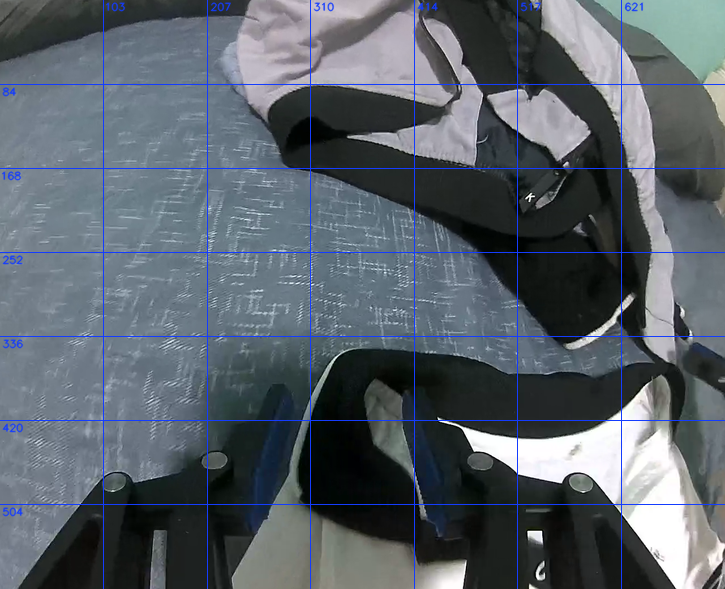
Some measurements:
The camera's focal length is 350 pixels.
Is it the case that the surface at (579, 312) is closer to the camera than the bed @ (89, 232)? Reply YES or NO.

NO

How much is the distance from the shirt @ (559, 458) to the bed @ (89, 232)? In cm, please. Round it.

Approximately 29 centimetres

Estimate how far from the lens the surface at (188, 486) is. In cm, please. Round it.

Approximately 6 centimetres

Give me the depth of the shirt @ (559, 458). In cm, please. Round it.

Approximately 16 centimetres

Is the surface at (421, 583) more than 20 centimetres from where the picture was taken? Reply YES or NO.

NO

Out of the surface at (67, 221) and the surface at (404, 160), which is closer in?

The surface at (67, 221)

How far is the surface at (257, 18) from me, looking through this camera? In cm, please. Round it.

Approximately 21 centimetres

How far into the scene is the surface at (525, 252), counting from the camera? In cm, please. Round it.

Approximately 21 centimetres

